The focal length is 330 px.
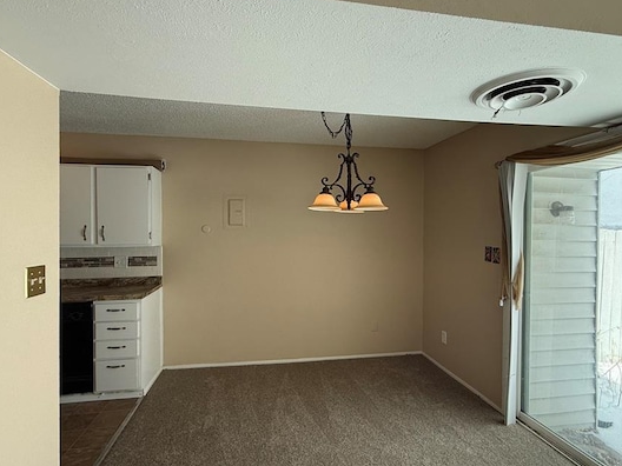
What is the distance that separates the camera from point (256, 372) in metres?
3.61

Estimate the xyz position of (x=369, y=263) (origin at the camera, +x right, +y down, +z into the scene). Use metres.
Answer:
(0.73, 0.38, 4.09)

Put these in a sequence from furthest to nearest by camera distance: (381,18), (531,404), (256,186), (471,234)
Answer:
(256,186), (471,234), (531,404), (381,18)

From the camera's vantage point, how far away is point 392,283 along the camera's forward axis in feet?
13.5

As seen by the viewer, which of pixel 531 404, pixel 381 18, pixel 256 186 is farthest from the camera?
pixel 256 186

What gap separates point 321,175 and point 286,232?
0.80m

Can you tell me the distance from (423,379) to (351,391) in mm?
835

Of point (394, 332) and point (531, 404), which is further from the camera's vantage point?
point (394, 332)

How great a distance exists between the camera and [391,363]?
12.7 feet

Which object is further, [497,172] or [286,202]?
[286,202]

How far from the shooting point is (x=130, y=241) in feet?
11.0

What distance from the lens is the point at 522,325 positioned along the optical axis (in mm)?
2683

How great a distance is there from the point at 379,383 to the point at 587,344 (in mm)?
1807

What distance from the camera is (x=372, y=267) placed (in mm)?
4092

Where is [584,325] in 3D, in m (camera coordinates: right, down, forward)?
(1.95, 0.66, 2.32)

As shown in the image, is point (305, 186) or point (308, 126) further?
point (305, 186)

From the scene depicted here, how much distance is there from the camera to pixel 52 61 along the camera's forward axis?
3.97 ft

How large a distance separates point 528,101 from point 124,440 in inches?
131

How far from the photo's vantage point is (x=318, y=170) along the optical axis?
3.96m

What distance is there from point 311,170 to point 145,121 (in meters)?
1.80

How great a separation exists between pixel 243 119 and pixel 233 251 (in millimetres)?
1501

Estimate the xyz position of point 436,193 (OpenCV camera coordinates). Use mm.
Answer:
(1476, -462, 3853)

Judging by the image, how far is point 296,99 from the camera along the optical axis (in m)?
1.58
